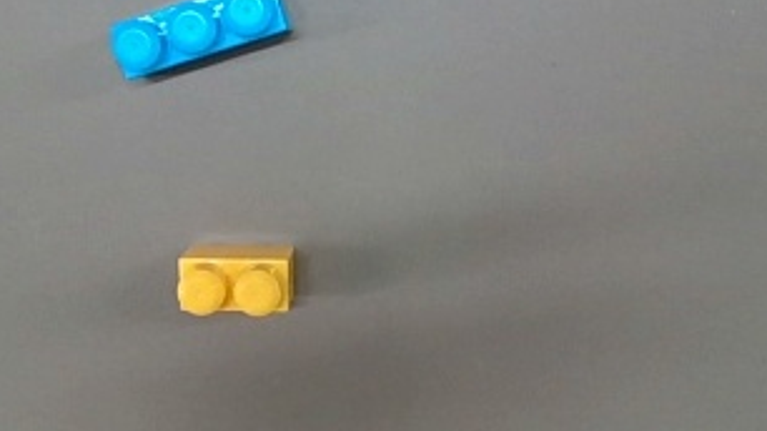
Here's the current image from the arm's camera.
Query: What's the span of the yellow block along its longest direction in m?
Result: 0.063 m
